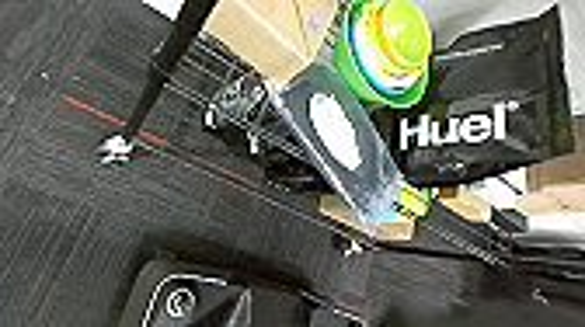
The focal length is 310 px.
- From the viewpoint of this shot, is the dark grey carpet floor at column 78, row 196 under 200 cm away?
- yes
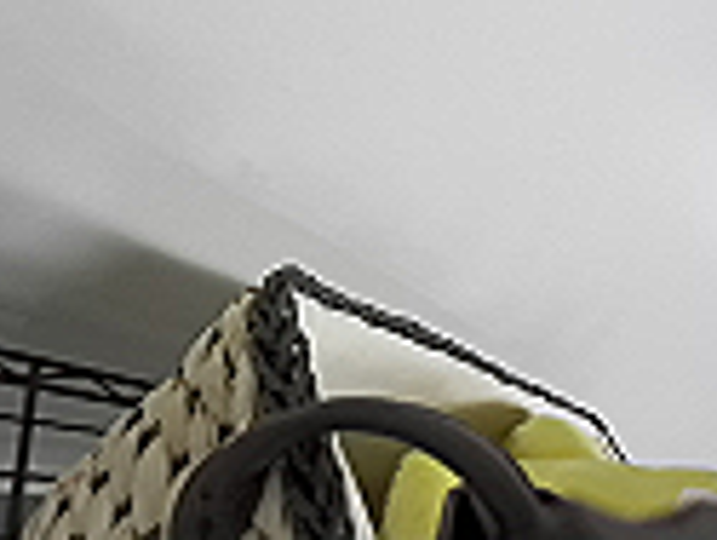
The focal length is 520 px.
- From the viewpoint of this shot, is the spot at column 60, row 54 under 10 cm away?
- no
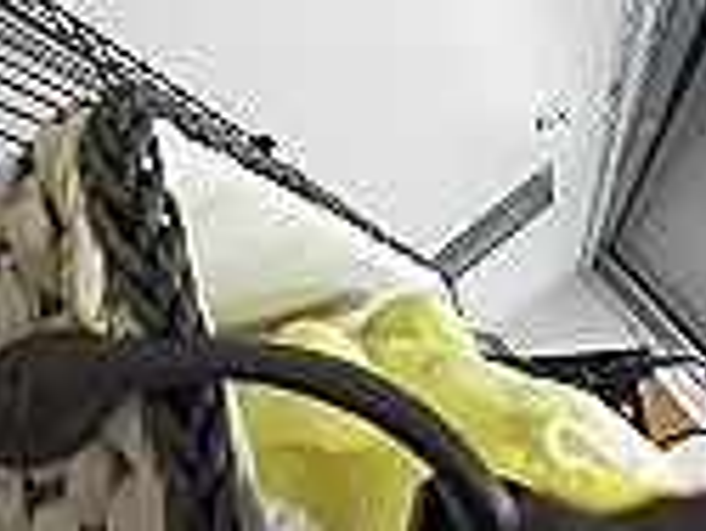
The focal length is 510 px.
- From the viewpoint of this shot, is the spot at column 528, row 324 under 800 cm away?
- yes
